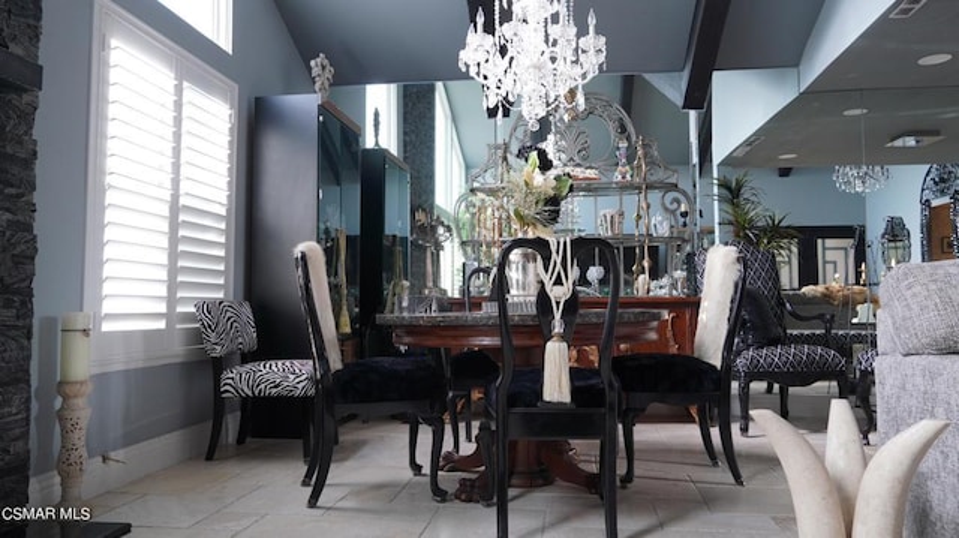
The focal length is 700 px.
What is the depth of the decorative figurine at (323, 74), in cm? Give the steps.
Edge pixels: (317, 54), (328, 97)
Physical span ≈ 26.0 cm
Apparent span = √((328 - 317)² + (97 - 54)²) = 44 px
Depth = focal length × physical span / apparent span = 700 × 26.0 / 44 = 413.6 cm
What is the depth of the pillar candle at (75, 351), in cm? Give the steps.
Edge pixels: (76, 312), (74, 382)
Physical span ≈ 23.8 cm
Apparent span = √((76 - 74)² + (382 - 312)²) = 70 px
Depth = focal length × physical span / apparent span = 700 × 23.8 / 70 = 238.0 cm
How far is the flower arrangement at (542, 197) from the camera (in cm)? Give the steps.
Edge pixels: (547, 153), (518, 229)
Physical span ≈ 32.6 cm
Apparent span = √((547 - 518)² + (229 - 153)²) = 81 px
Depth = focal length × physical span / apparent span = 700 × 32.6 / 81 = 281.7 cm
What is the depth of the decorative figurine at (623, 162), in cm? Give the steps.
Edge pixels: (624, 138), (623, 181)
Physical span ≈ 32.5 cm
Apparent span = √((624 - 623)² + (181 - 138)²) = 43 px
Depth = focal length × physical span / apparent span = 700 × 32.5 / 43 = 529.1 cm
